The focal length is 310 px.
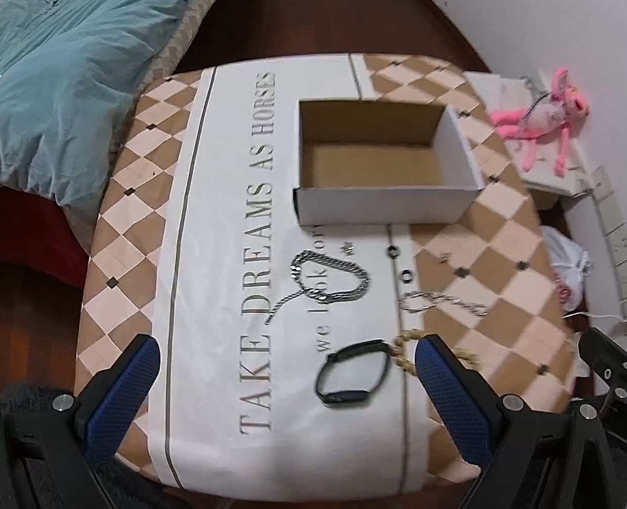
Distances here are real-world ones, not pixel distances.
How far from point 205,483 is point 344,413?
158mm

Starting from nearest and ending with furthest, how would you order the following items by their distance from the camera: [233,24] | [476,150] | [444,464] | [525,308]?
[444,464] < [525,308] < [476,150] < [233,24]

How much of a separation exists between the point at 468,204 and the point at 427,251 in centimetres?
6.6

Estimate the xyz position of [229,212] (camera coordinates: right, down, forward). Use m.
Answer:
(-0.092, -0.046, 0.333)

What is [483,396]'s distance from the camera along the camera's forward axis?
73 millimetres

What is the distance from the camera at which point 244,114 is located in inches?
15.44

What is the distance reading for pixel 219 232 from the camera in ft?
1.062

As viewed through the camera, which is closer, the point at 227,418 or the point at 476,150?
the point at 227,418

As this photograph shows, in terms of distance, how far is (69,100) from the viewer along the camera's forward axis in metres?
0.272

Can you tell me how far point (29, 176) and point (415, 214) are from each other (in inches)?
18.64

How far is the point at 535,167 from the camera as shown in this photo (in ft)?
2.183

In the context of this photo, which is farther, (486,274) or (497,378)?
(486,274)

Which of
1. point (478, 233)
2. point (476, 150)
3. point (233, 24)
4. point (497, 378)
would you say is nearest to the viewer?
point (497, 378)

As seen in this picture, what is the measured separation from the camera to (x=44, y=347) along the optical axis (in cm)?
66.6

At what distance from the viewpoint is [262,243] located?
31.8cm

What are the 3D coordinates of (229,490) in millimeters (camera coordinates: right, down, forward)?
(-76, 237, 236)

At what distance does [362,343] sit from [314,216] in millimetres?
130

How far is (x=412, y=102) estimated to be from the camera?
0.307 m

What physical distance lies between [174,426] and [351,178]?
32.5 centimetres

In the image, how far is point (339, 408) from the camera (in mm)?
258

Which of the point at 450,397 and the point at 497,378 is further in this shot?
the point at 497,378

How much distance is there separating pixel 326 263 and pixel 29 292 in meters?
1.067

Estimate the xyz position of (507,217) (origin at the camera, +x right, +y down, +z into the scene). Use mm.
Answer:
(240, -43, 329)
